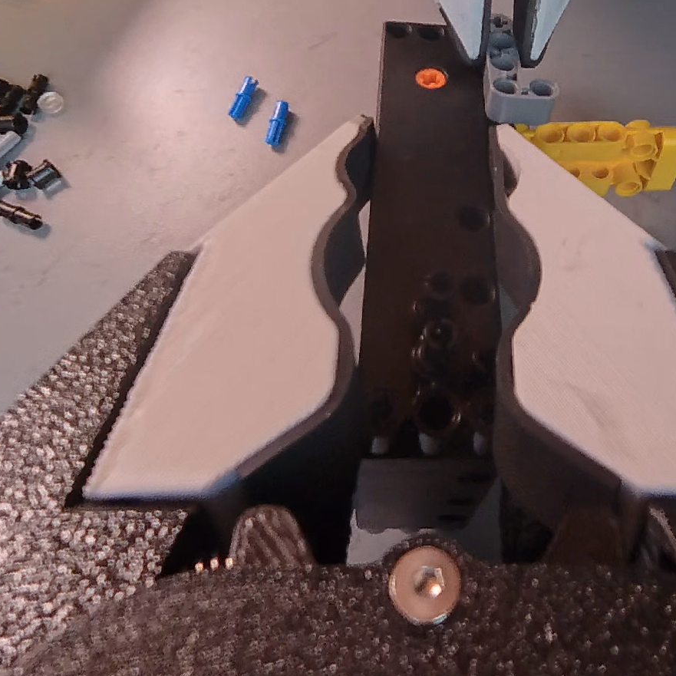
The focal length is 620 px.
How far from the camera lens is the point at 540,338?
0.261ft

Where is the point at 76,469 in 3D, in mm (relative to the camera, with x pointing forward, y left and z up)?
(76, 26, -12)

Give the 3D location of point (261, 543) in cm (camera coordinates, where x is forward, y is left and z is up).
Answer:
(6.6, 0.6, -1.8)

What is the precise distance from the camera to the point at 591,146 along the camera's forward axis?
0.142 metres

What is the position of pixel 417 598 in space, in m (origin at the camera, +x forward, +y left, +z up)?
(0.059, -0.008, -0.021)

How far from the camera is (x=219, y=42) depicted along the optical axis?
225mm

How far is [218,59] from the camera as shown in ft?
0.732

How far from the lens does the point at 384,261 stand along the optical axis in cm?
11.3

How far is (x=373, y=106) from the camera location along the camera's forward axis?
0.203m

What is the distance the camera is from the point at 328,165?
0.369 ft

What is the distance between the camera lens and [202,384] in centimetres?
8.1

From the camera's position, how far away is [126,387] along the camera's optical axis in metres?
0.083
